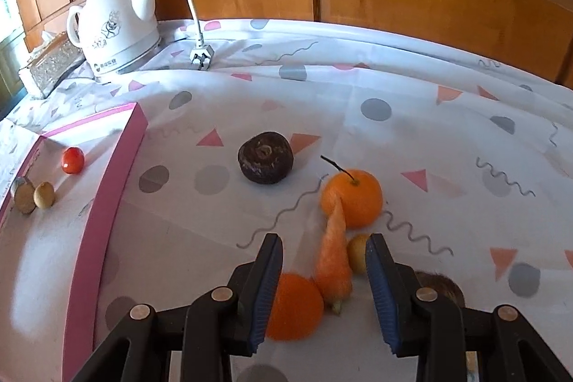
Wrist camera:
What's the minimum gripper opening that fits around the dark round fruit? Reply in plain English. The true width of the dark round fruit is 1.6 in.
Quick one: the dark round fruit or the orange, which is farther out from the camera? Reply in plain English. Comparing the orange with the dark round fruit, the object at greater depth is the dark round fruit.
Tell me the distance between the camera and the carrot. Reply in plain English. The camera sees the carrot at a depth of 5.8 in.
